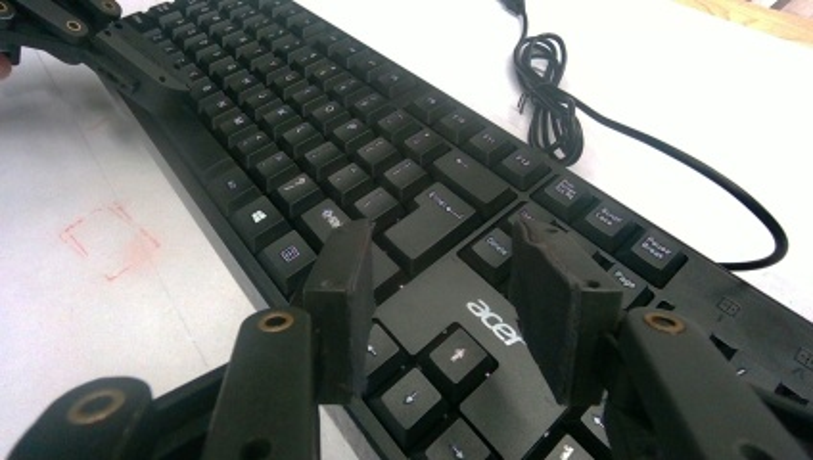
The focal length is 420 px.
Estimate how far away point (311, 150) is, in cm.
18.4
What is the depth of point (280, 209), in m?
0.17
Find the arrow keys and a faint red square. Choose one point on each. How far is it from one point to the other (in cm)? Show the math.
Arrow keys: pixel (422, 378), depth ≈ 12.4 cm
Faint red square: pixel (110, 238), depth ≈ 18.5 cm
Gap across the image ≈ 14.3 cm
Depth gap = 18.5 − 12.4 = 6.1 cm
Straight-line distance = √(gap across the image² + depth gap²) = √(14.3² + 6.1²) = 15.5 cm
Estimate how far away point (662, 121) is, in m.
0.23
